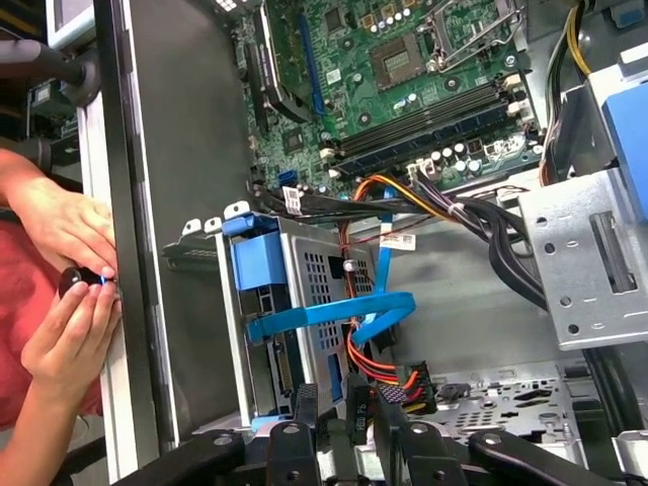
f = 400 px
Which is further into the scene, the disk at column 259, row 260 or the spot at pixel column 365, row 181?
Probably the spot at pixel column 365, row 181.

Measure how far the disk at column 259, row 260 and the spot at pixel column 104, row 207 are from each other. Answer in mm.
About 395 mm apart.

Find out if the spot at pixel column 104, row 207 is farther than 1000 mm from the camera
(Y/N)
N

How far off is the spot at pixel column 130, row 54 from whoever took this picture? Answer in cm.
I'd say 26.1 cm.

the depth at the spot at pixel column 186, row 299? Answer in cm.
27.9 cm.

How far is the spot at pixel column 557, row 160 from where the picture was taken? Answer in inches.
The camera is 8.7 in from the spot at pixel column 557, row 160.

